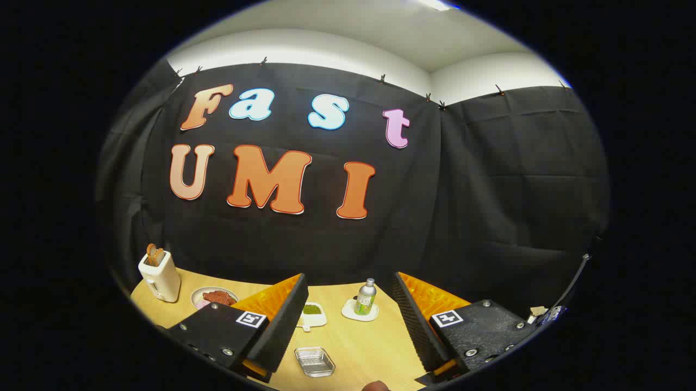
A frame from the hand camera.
Depth estimate for the surface at (431, 111), please. A rough figure will do. Don't use digits.
Answer: ninety centimetres
Would the surface at (372, 246) be farther from the viewpoint than the surface at (237, 216)?
Answer: yes
Estimate the true distance between the surface at (431, 111) and the surface at (261, 257). A rough figure will do. Don't use digits.
Answer: one hundred thirty-two centimetres
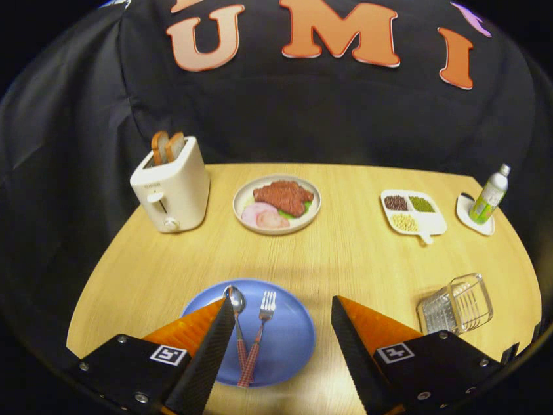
Depth estimate for the surface at (305, 147), please. A rough figure will do. Don't use digits.
Answer: sixty-nine centimetres
Would the surface at (167, 115) be farther from the viewpoint than the surface at (399, 268)?
Answer: yes
Estimate the true distance between the surface at (214, 82) and the surface at (142, 143). A rough figure will do. Don't use digits.
Answer: forty-four centimetres
